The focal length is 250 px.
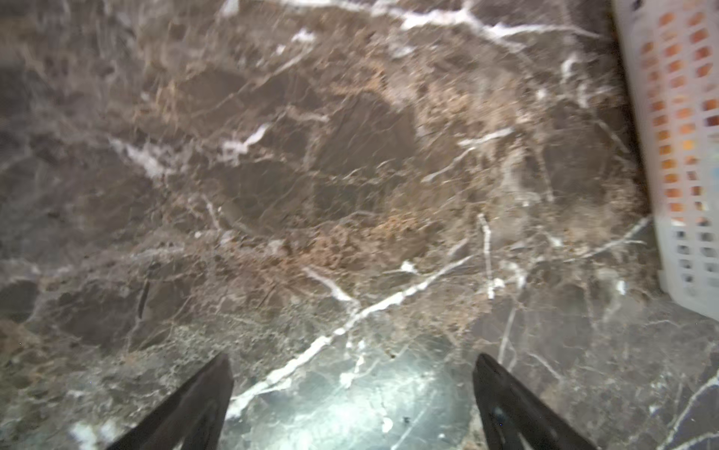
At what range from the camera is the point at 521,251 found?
18.3cm

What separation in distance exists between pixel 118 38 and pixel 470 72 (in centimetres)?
20.9

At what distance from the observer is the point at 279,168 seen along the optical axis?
144 millimetres

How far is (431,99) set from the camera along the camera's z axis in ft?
0.555

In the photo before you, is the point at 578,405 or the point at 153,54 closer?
the point at 153,54

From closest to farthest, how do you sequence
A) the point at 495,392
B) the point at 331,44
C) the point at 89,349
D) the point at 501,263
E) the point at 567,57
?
the point at 495,392, the point at 89,349, the point at 331,44, the point at 501,263, the point at 567,57

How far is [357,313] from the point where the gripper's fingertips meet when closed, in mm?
58

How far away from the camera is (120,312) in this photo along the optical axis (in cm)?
12.3

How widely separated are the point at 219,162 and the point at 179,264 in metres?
0.054

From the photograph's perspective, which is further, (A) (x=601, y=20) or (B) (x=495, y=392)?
(A) (x=601, y=20)

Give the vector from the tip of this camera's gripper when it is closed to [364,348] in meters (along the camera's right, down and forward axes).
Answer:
(0.009, 0.018, 0.058)

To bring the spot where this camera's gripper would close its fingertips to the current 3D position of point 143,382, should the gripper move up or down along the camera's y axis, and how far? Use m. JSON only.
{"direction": "down", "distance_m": 0.022}

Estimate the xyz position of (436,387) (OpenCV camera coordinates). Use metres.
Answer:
(0.056, 0.098, 0.162)

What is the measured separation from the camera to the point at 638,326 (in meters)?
0.209

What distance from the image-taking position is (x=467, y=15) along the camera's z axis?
17.9cm

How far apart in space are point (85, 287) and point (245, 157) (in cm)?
9.5

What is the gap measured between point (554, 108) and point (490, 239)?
0.113 metres

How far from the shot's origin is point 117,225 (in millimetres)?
124

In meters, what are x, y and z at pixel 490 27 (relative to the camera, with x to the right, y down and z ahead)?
(0.103, -0.134, 0.183)

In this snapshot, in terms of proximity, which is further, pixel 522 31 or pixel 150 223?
pixel 522 31

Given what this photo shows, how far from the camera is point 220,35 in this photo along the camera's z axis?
13.9 cm

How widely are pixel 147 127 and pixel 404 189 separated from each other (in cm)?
14.5

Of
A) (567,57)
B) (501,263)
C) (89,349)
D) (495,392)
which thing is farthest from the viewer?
(567,57)

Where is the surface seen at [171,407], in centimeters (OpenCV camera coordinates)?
(-4.9, 4.7, 6.9)

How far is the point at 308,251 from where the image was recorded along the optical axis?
14.6 cm

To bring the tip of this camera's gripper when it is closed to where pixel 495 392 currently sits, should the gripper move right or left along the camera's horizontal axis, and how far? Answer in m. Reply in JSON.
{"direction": "right", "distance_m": 0.047}

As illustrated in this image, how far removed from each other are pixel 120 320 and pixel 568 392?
29.4cm
